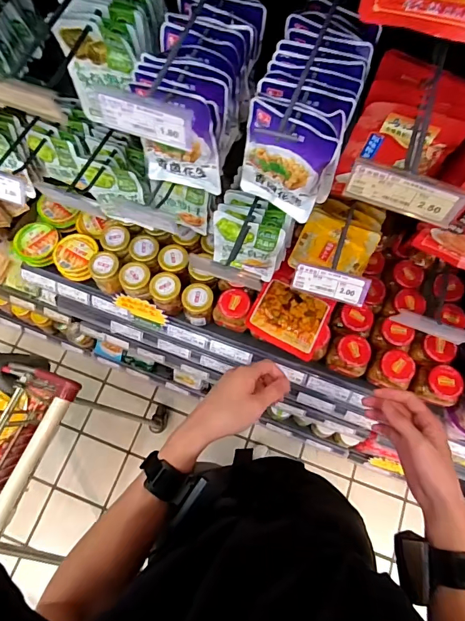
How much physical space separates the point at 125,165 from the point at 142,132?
10.93 inches

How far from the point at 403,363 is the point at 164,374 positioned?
0.91 metres

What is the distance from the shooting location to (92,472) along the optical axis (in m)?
1.53

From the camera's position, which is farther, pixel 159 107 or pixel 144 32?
pixel 144 32

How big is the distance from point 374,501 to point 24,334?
150.8cm

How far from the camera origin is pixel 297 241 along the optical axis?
736mm

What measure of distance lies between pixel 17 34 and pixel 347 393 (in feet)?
2.84

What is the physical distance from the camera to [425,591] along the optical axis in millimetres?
465

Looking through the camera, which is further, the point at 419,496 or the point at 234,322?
the point at 234,322

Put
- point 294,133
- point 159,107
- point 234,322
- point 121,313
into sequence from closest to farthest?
point 159,107, point 294,133, point 234,322, point 121,313

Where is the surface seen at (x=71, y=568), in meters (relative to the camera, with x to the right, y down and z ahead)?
(-0.167, 0.266, 0.426)

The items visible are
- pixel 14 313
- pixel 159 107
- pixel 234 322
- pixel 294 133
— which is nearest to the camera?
pixel 159 107

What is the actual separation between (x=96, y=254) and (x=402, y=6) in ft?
2.37

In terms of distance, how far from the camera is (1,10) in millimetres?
585

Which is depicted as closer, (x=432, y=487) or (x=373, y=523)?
(x=432, y=487)

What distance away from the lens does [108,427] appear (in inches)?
62.51

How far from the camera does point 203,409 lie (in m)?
0.50

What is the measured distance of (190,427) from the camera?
1.574ft

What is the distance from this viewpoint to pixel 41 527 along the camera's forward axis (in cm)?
145.1

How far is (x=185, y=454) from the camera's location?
46.9 cm

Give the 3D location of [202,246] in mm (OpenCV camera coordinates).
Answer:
(-65, -138, 895)

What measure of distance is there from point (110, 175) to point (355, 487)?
4.574ft

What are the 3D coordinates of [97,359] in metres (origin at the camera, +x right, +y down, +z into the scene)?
(-0.507, 0.185, 1.547)
